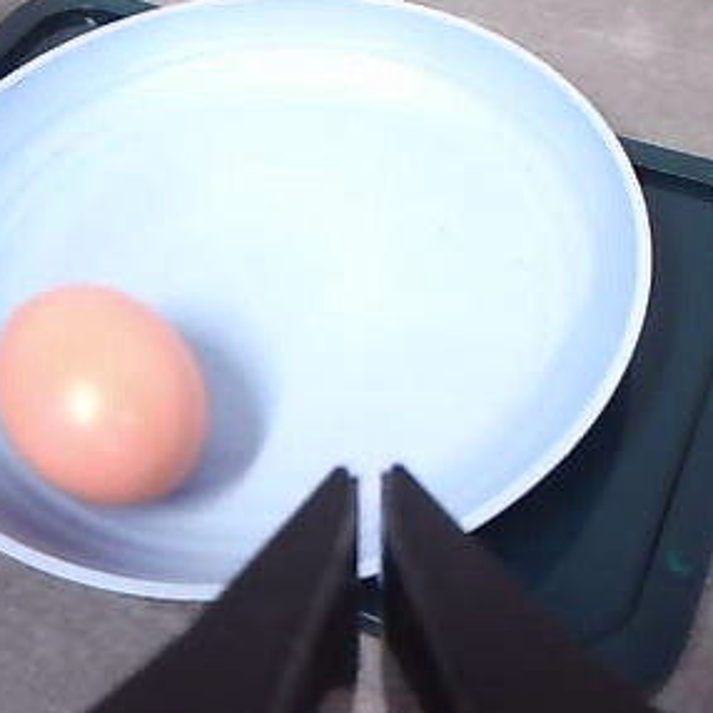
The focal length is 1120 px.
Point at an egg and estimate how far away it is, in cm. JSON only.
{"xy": [98, 387], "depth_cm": 24.1}
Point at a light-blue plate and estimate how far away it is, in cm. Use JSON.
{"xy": [385, 220], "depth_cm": 31.6}
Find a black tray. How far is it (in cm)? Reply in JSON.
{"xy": [612, 542], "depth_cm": 25.5}
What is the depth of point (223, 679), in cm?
7.9
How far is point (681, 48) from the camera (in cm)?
36.8
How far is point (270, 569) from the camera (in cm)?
9.7
